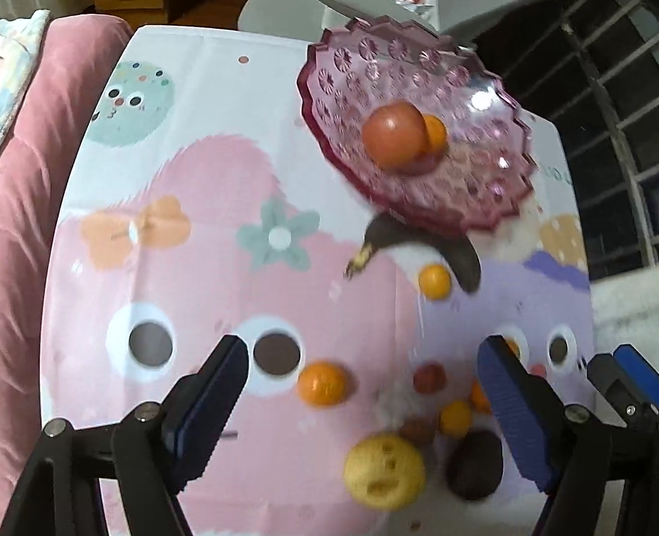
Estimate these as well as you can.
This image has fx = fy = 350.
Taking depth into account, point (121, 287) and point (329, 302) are 19 centimeters apart.
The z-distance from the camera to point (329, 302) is 32 centimeters.
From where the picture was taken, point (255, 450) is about 27 centimeters away.
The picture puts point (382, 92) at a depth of 38 centimeters.
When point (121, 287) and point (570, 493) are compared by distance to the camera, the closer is point (570, 493).
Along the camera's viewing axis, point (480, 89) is 37 centimeters out.
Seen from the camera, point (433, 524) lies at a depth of 29 centimeters.
